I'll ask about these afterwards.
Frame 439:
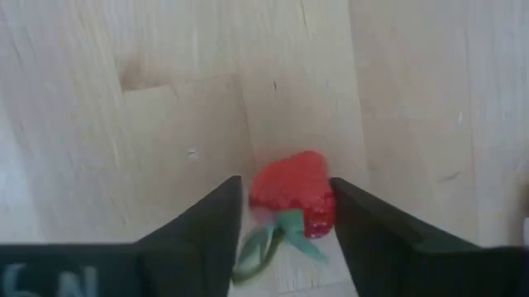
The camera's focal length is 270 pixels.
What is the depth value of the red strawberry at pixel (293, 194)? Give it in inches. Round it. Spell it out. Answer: four inches
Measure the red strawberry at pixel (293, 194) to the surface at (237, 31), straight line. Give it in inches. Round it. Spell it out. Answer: three inches
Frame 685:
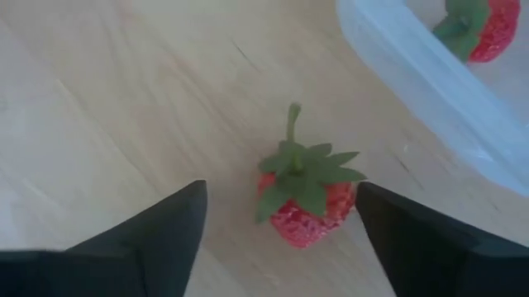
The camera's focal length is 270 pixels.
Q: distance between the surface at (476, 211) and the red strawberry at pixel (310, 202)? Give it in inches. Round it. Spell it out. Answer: three inches
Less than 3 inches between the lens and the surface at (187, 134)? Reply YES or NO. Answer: NO
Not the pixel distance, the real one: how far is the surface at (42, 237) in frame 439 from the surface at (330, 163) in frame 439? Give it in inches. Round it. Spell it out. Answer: five inches
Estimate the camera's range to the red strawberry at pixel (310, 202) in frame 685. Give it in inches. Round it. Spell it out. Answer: four inches
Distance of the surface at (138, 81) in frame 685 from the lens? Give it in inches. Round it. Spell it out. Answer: five inches
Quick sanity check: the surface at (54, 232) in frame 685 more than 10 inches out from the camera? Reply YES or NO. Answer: NO
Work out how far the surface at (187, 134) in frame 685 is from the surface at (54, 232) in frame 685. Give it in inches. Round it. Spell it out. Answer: three inches
